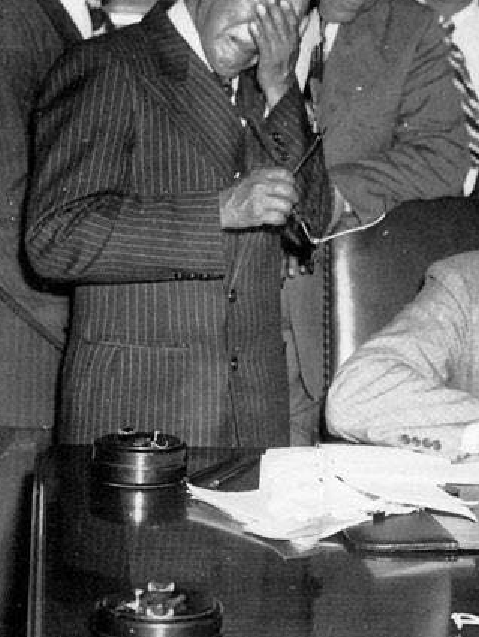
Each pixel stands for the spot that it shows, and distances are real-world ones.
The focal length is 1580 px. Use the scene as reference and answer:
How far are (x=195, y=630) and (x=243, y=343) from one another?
1.28 metres

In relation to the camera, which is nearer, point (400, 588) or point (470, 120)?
point (400, 588)

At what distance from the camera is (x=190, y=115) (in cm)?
270

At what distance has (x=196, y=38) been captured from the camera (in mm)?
2737

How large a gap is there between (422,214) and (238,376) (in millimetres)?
521

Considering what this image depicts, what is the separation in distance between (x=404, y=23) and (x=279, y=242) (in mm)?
827

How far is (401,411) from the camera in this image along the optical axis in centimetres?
255

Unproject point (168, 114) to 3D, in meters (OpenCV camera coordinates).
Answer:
(-0.12, -0.35, 2.68)

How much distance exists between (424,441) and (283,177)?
1.57 feet

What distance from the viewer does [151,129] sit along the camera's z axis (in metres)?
2.66

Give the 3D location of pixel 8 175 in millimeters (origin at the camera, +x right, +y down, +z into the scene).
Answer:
(-440, -273, 3028)

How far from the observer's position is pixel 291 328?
322 centimetres

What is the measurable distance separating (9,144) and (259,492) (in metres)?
1.17

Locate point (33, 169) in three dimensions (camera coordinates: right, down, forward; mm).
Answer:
(-352, -255, 2713)

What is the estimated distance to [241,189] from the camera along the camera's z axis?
2.56m

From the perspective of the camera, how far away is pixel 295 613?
1.65m

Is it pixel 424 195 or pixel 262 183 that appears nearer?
pixel 262 183

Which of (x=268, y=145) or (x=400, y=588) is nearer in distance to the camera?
(x=400, y=588)

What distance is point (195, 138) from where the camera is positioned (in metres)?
2.70

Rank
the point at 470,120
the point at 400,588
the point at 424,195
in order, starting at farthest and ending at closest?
the point at 470,120, the point at 424,195, the point at 400,588

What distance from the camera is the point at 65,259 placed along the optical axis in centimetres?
259

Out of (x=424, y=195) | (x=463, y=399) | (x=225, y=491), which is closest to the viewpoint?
(x=225, y=491)

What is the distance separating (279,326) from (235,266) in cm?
17
